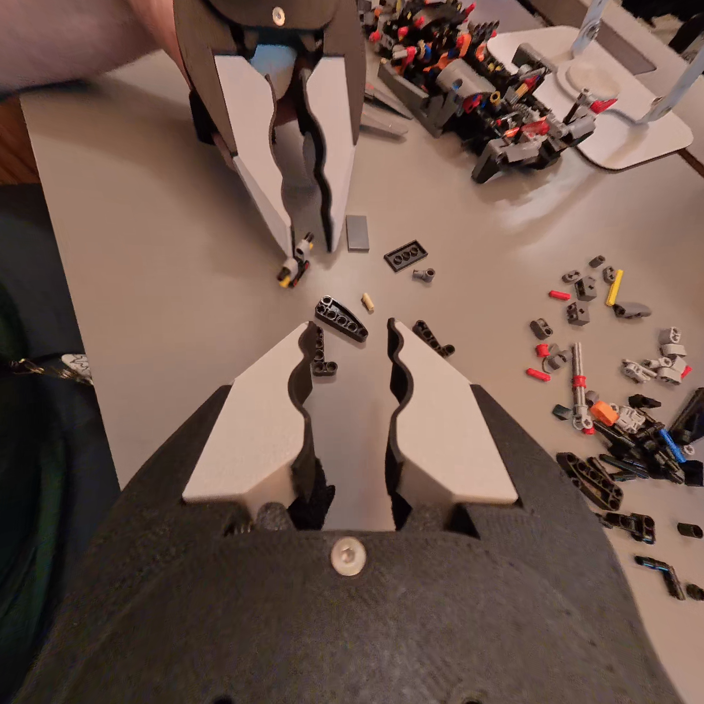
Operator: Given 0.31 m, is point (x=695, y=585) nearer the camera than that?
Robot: Yes.
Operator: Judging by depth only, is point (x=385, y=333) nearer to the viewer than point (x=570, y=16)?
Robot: Yes.
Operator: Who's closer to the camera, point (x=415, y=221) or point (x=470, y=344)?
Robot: point (x=470, y=344)
